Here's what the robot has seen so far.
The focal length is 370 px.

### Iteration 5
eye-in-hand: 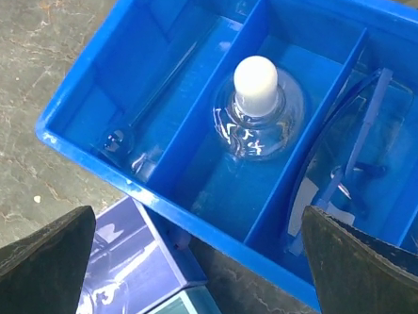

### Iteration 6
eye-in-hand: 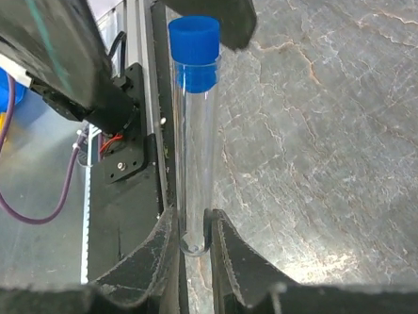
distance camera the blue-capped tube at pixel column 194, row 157 11.0 centimetres or so.
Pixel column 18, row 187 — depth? The camera is 63.5 centimetres from pixel column 18, row 187.
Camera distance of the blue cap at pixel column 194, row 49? 8.9 centimetres or so.
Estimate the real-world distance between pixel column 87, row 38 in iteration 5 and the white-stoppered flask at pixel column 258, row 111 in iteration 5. It comes to 23.1 centimetres.
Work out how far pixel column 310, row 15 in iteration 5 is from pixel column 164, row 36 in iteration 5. 13.1 centimetres
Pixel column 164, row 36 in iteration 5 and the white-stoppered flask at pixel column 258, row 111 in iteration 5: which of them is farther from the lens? Pixel column 164, row 36 in iteration 5 is more distant.
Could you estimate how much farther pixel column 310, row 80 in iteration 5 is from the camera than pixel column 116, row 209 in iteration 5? It's 6.7 centimetres deeper.
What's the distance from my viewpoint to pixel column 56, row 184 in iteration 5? 34.5 centimetres from the camera.
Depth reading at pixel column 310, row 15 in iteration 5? I'd estimate 28.8 centimetres.
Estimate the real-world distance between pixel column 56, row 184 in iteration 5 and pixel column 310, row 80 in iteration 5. About 25.1 centimetres.
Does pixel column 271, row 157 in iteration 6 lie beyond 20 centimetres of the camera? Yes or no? yes
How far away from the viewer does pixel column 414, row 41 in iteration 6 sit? The depth is 34.2 centimetres.
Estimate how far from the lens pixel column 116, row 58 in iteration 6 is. Its depth is about 63.0 centimetres.
